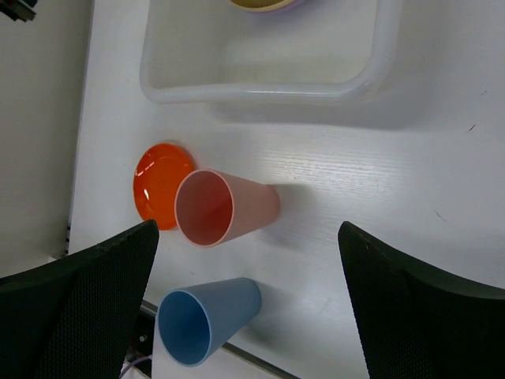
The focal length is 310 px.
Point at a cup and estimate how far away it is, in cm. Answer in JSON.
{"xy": [197, 321], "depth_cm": 41.2}
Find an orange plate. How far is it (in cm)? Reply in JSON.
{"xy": [166, 163], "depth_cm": 54.6}
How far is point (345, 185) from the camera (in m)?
0.386
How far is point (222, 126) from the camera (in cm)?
49.0
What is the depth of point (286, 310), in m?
0.424
